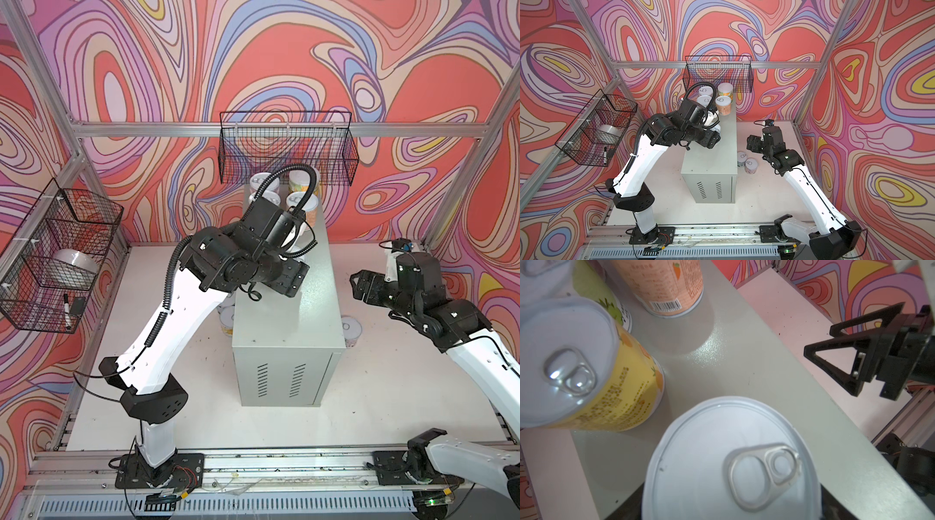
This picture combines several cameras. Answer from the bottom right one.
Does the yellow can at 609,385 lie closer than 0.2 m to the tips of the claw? yep
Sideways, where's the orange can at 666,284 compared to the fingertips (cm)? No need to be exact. left 5 cm
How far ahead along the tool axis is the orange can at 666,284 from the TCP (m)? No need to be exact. 0.09 m
